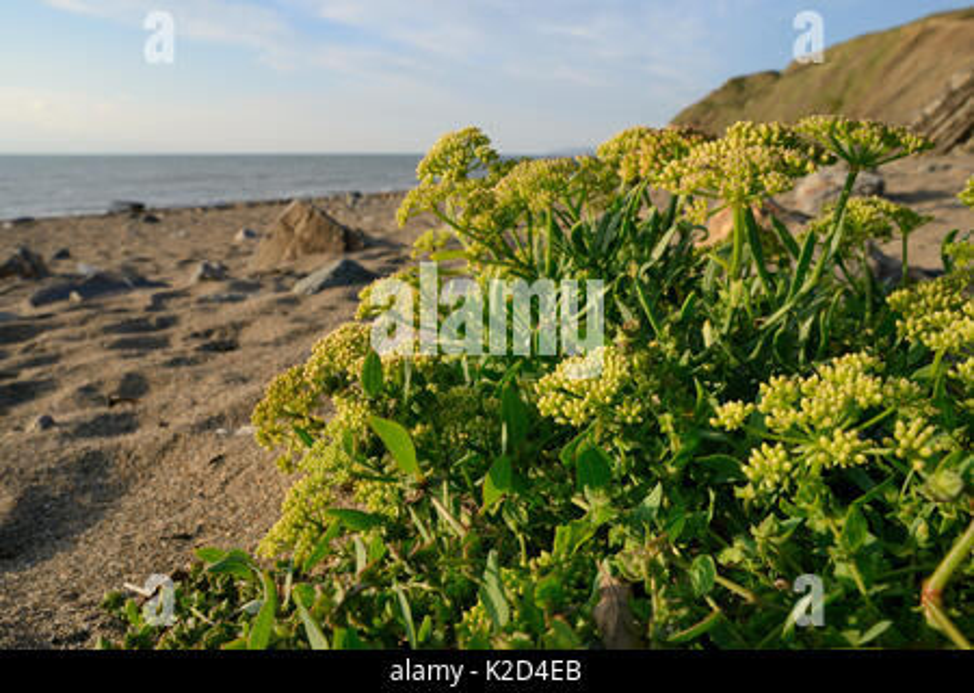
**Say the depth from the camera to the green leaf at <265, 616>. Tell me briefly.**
About 25.6 cm from the camera.

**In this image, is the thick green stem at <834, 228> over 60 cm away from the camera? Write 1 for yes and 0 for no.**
0

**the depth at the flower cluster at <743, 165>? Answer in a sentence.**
I'd estimate 30.5 cm.

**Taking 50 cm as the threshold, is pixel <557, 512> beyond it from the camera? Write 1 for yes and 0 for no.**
0

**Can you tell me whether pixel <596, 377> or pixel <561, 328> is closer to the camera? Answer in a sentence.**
Pixel <596, 377> is the nearer one.

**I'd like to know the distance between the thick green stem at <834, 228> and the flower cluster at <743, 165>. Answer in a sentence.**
It comes to 5.4 cm.

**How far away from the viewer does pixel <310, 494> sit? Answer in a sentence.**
That's 33.5 cm.

